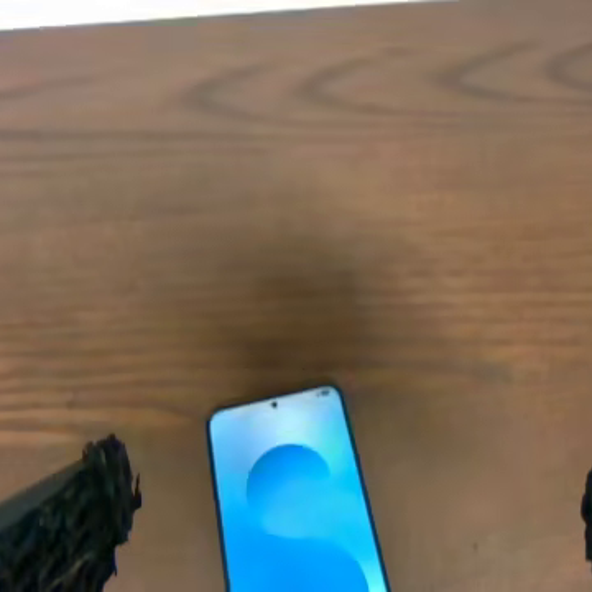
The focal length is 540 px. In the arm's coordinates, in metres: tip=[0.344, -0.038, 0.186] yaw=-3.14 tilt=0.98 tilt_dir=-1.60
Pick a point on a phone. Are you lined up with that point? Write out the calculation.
Phone: pixel (295, 492)
Spot straight below the gripper: (339, 557)
Error right in the picture ≈ -0.023 m
Error up in the picture ≈ 0.029 m
Picture right, in the arm's axes = (cos(yaw), sin(yaw)) = (cos(-3.14), sin(-3.14)) = (-1.000, -0.002)
Picture up, in the arm's axes = (-sin(yaw), cos(yaw)) = (0.002, -1.000)
Move = error right × picture right + error up × picture up = -0.023 × (-1.000, -0.002) + 0.029 × (0.002, -1.000) = (0.023, -0.029) m
New position = tip + move = (0.344, -0.038) + (0.023, -0.029) = (0.367, -0.067) m
Length of the move = √(0.023² + (-0.029)²) = 0.037 m
Lined up (within 0.02 m)? 0.037 ≥ 0.02, so no
